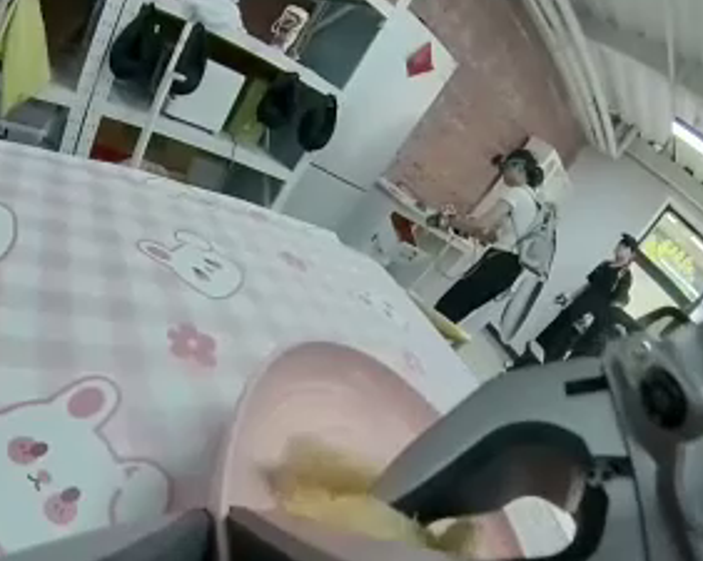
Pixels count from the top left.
Prompt: Between pixel 332,3 and pixel 477,58, how much farther out is the latter? Answer in a sentence.
Response: Compared with pixel 332,3, pixel 477,58 is farther from the lens by 1.01 m.

Prompt: In this picture, how far from the camera is pixel 8,278? Answer in a sentence.
Response: From where the picture was taken, pixel 8,278 is about 0.15 m away.

Prompt: Which one is closer up, pixel 168,160 or pixel 213,128? Answer in a sentence.
Response: Checking pixel 168,160 against pixel 213,128, the one with less depth is pixel 213,128.

Prompt: Pixel 352,205 — depth? Answer in a sentence.
Response: Pixel 352,205 appears at a camera distance of 2.24 m.

Prompt: Please compute the straight-line distance between pixel 8,278 and pixel 477,58. Answer in a sentence.
Response: In the real scene, pixel 8,278 and pixel 477,58 are separated by 3.37 m, point to point.

Prompt: What's the camera depth reading for pixel 195,133? Answer in a sentence.
Response: The photo places pixel 195,133 at a depth of 1.40 m.

Prompt: What distance is there between pixel 352,205 and pixel 168,160? Answer in a sentence.
Response: The direct distance between pixel 352,205 and pixel 168,160 works out to 1.06 m.

